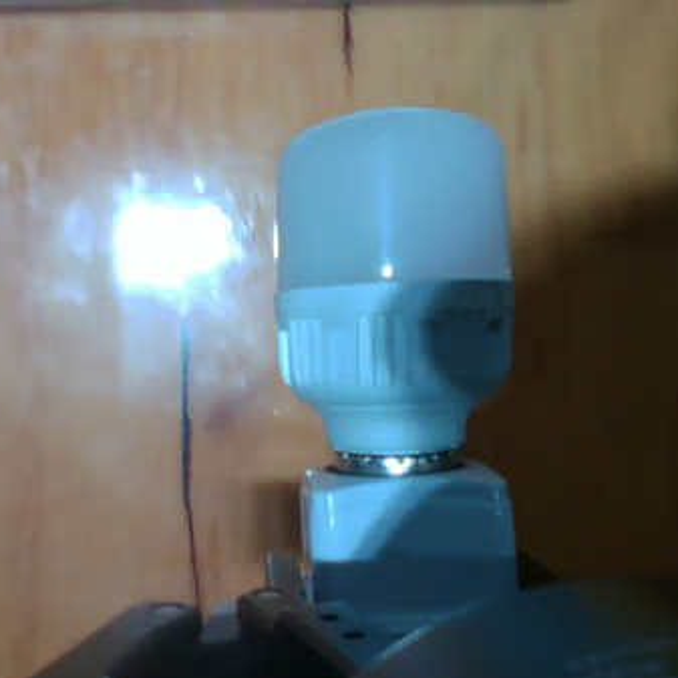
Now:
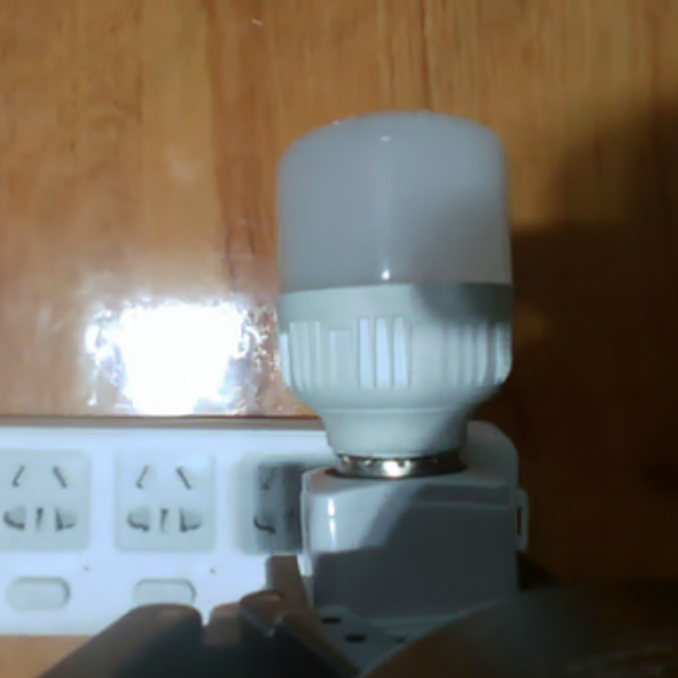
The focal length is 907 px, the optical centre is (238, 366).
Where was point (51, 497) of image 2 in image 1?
out of view
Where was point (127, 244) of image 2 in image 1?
out of view
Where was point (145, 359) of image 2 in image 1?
out of view
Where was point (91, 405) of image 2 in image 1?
out of view
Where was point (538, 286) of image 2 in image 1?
out of view
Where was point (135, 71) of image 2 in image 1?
out of view
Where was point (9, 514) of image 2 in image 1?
out of view
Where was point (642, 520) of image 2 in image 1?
out of view
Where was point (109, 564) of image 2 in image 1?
out of view
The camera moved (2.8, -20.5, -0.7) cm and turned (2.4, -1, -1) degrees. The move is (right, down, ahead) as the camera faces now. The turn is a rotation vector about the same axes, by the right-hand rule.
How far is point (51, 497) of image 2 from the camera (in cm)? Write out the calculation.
In image 1: out of view, so can't triangulate
Depth ≈ 30.4 cm
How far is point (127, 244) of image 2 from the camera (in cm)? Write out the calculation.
In image 1: out of view, so can't triangulate
Depth ≈ 33.0 cm
